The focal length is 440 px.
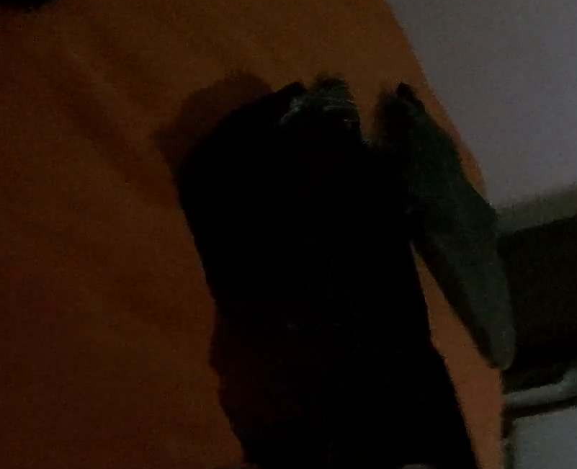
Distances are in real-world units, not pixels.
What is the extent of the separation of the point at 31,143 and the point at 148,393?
166 mm

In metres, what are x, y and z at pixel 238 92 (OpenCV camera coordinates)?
(-0.051, -0.138, 0.416)

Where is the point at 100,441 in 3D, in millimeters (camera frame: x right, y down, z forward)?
(-106, 110, 210)

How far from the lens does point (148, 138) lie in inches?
12.15

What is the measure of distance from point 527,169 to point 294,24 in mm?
1162

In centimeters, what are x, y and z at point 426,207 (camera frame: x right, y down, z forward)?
(21.2, -4.3, 66.1)

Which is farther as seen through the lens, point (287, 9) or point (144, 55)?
point (287, 9)

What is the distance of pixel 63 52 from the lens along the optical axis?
26.1 cm

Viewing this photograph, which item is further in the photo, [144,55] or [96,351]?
[144,55]

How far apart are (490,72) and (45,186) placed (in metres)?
1.25

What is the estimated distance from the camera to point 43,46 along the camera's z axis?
248 mm

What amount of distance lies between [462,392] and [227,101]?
1.991ft

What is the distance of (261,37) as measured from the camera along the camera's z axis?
18.49 inches

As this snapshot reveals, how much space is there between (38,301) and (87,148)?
0.10 metres

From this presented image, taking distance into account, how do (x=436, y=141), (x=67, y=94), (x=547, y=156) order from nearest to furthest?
(x=67, y=94) → (x=436, y=141) → (x=547, y=156)

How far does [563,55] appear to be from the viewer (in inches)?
40.53

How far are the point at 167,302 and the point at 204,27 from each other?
26.9 cm

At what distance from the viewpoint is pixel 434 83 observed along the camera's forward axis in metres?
1.22

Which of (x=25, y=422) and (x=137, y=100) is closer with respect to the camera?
(x=25, y=422)

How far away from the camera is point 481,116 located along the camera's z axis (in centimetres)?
126.4

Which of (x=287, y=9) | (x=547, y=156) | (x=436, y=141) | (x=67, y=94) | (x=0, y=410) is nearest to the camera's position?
(x=0, y=410)

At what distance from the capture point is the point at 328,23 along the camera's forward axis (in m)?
0.64

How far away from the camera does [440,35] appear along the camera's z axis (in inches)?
43.09
